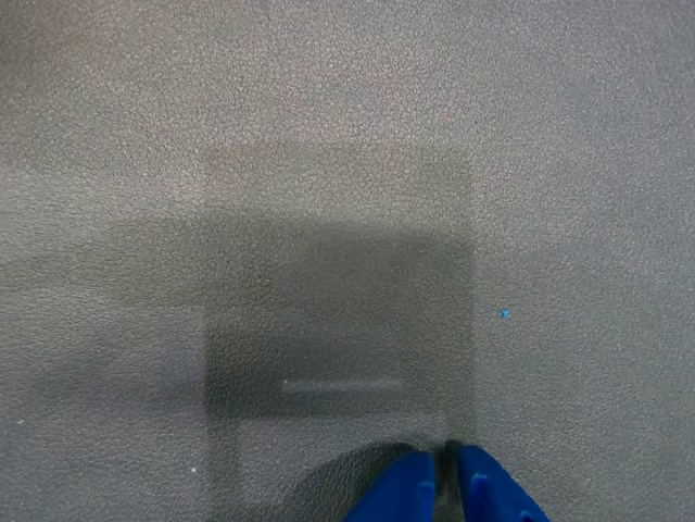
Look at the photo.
Estimate depth: the spot at pixel (148, 359). (Unit: inches) Round it.
4

How far off is the spot at pixel (317, 363) from whoever took this picture, in inches? Round it.
4

If I'm looking through this camera, how far away is the spot at pixel (278, 461), in inches? Round it.
4

What's the depth to the spot at pixel (345, 301), in inches? Round it.
4

How far does the spot at pixel (148, 359) sit from the spot at pixel (345, 301), in inches? Round it.
2

Estimate how far from the lens the spot at pixel (146, 367) is. (Unit: inches) Round it.
4

Guess how far the spot at pixel (193, 420) is from the lens. (Unit: inches) Round it.
4

